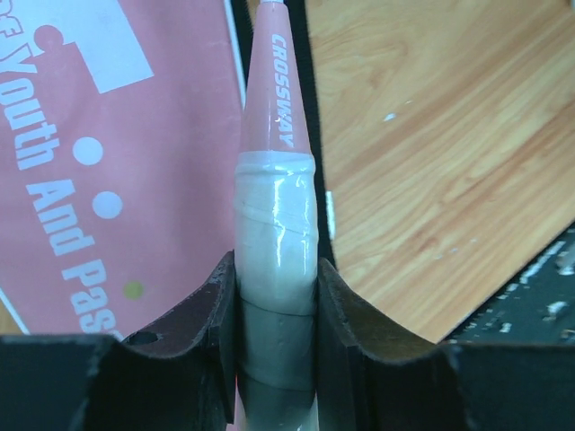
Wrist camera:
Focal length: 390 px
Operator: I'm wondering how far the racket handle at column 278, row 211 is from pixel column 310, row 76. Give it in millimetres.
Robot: ~129 mm
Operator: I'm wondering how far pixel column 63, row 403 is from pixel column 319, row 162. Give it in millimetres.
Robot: ~201 mm
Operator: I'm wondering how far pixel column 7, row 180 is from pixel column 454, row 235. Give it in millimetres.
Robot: ~243 mm
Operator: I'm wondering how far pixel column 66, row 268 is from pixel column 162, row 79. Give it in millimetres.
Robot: ~93 mm
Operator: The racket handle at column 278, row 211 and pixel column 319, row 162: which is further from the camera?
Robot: Pixel column 319, row 162
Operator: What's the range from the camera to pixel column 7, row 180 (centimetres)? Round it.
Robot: ~16 cm
